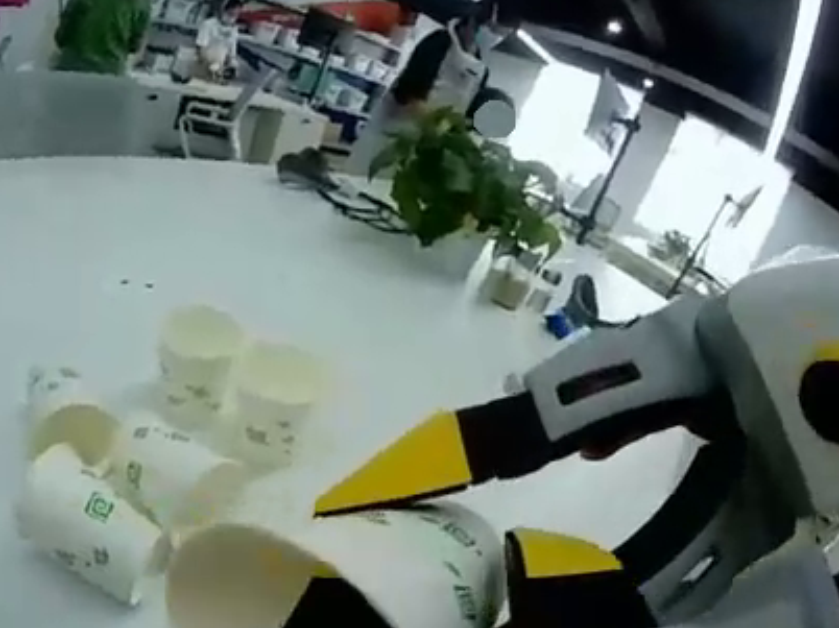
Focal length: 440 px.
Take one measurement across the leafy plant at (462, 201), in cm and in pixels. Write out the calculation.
Actual span ≈ 23.4 cm
Edge pixels: (416, 235), (518, 162)
Span in pixels = √((518 - 416)² + (235 - 162)²) = 125 px
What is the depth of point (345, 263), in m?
0.72
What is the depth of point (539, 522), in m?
0.39
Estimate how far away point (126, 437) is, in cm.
21.8
